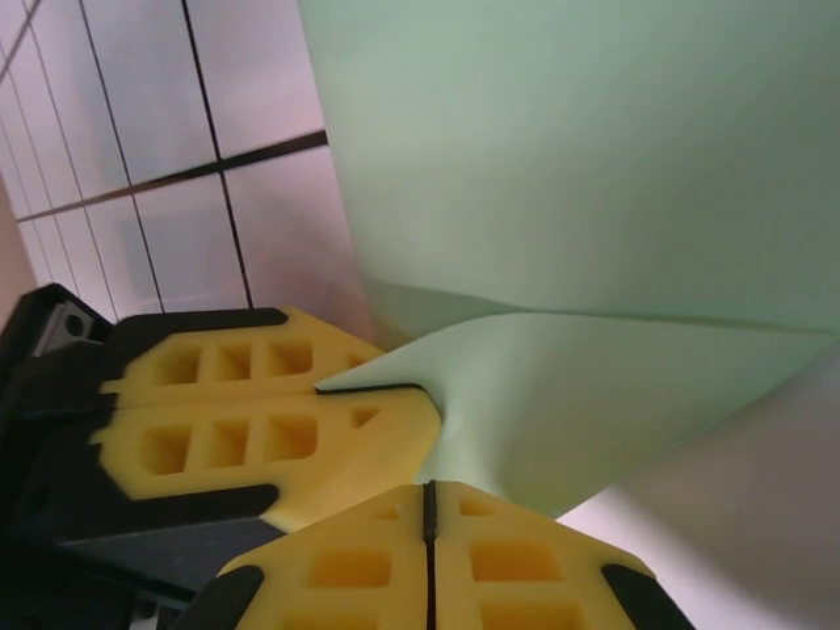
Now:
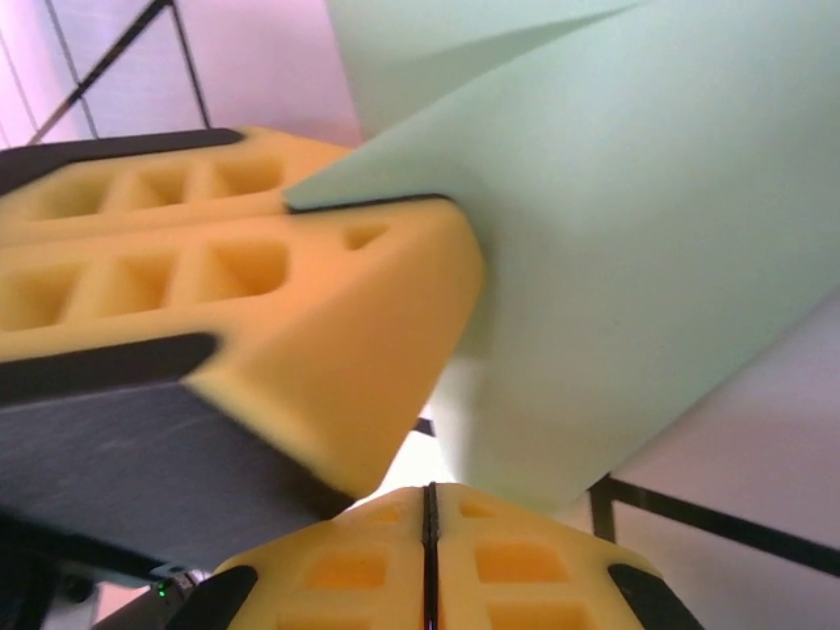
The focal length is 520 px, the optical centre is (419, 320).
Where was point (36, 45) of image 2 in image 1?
[95, 143]
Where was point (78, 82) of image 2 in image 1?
[130, 183]
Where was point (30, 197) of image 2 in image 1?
[144, 363]
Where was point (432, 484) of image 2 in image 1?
on the gripper
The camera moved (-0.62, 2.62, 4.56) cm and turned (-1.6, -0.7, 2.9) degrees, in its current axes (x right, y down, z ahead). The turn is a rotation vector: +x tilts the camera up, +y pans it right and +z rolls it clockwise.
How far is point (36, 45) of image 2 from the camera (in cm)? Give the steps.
In image 1: (95, 143)
Lens distortion: small
Corrected for the turn = (95, 143) rotated by (1.6, 0.7, -2.9) degrees = (92, 145)
Parallax in y = 145 - 45 = 100 px
Pixels from centre = 145 - 320 = -175 px
Depth = (focal length * move down - pixels from centre * move ahead) / parallax = (520 * 2.62 - (-175) * 4.56) / 100 = (1362.4 - (-798)) / 100 = 2160.4 / 100 = 21.6 cm
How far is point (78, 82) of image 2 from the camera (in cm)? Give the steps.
In image 1: (130, 183)
Lens distortion: small
Corrected for the turn = (130, 183) rotated by (1.6, 0.7, -2.9) degrees = (129, 183)
Parallax in y = 183 - 82 = 101 px
Pixels from centre = 183 - 320 = -137 px
Depth = (focal length * move down - pixels from centre * move ahead) / parallax = (520 * 2.62 - (-137) * 4.56) / 101 = (1362.4 - (-624.72)) / 101 = 1987.12 / 101 = 19.7 cm
